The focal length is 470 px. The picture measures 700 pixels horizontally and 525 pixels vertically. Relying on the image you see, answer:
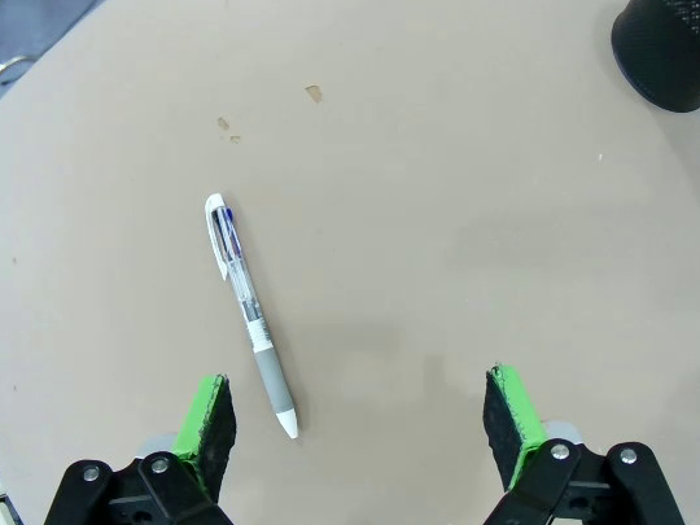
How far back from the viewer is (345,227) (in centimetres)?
25.1

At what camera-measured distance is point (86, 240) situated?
271mm

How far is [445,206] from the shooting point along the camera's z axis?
0.24 metres

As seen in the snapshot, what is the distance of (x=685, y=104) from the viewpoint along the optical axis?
8.73 inches

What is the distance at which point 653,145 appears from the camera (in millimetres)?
233

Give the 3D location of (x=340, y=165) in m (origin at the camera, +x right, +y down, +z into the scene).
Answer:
(-0.005, -0.053, 0.255)

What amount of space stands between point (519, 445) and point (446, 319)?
13.1cm

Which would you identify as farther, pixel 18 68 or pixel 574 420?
pixel 18 68

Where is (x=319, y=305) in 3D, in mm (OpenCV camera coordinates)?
(-16, 23, 249)

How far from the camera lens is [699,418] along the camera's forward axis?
0.704 ft

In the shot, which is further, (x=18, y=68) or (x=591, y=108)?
(x=18, y=68)

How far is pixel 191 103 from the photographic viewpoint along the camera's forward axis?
0.27m

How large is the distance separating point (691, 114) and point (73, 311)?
41.7cm

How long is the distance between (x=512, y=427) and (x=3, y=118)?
1.326 ft

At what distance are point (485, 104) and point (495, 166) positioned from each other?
0.04m

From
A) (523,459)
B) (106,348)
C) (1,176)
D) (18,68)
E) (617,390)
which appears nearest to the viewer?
(523,459)

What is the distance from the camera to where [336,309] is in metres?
0.25

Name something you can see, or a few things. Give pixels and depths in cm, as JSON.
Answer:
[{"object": "white pen", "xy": [250, 313], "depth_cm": 24.6}]
